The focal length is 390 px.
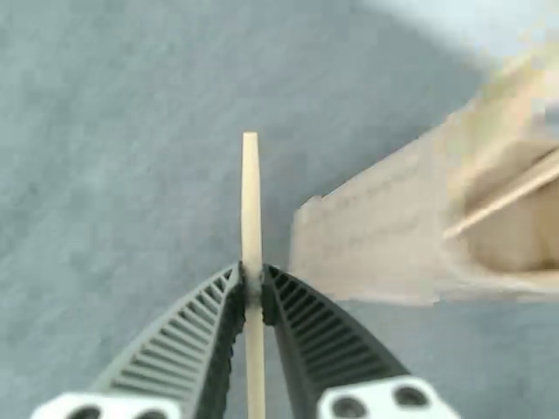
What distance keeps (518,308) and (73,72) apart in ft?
1.448

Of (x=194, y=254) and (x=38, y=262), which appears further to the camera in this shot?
(x=194, y=254)

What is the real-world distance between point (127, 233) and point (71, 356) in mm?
82

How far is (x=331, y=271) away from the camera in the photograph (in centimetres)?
24.5

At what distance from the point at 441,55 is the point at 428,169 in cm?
31.1

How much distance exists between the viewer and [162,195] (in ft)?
0.929

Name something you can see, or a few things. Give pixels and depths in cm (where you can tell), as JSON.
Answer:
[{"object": "basket", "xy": [393, 236], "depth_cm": 19.0}, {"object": "single wooden chopstick", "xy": [251, 196]}]

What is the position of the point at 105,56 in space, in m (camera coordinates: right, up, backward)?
(-0.126, 0.113, -0.290)

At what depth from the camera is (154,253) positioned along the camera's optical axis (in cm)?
27.2

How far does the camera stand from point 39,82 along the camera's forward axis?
26.9 centimetres

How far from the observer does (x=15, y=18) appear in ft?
0.890

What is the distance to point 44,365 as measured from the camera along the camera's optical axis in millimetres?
234

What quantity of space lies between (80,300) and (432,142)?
22.4cm

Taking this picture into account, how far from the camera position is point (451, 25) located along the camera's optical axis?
402mm

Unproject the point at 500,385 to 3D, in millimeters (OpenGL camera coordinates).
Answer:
(203, -160, -359)

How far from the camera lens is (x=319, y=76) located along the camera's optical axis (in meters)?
0.362

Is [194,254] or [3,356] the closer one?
[3,356]

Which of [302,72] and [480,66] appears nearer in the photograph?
[302,72]
